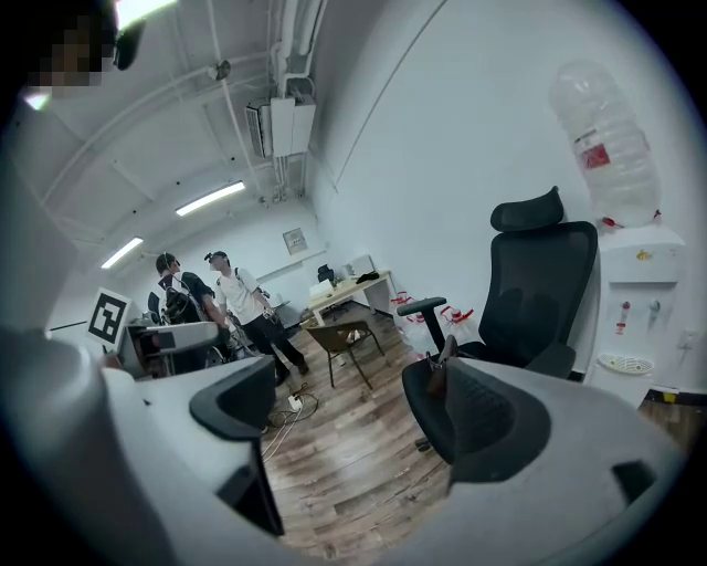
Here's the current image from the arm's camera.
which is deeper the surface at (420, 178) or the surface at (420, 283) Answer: The surface at (420, 283)
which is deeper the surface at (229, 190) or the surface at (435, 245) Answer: The surface at (229, 190)
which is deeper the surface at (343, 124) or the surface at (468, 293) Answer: The surface at (343, 124)
